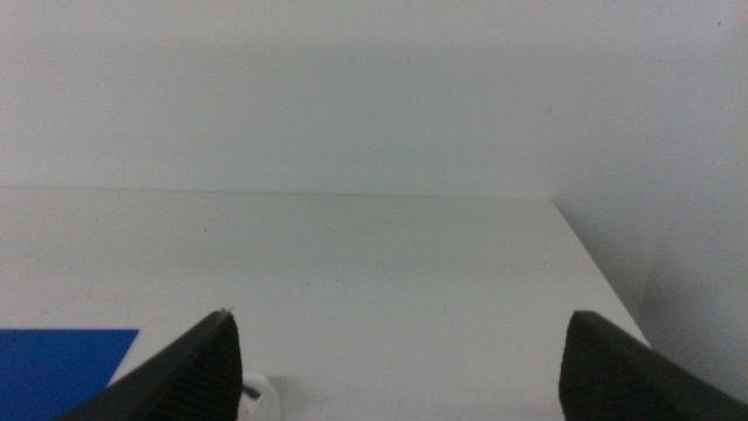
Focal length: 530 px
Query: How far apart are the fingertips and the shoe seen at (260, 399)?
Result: 249 millimeters.
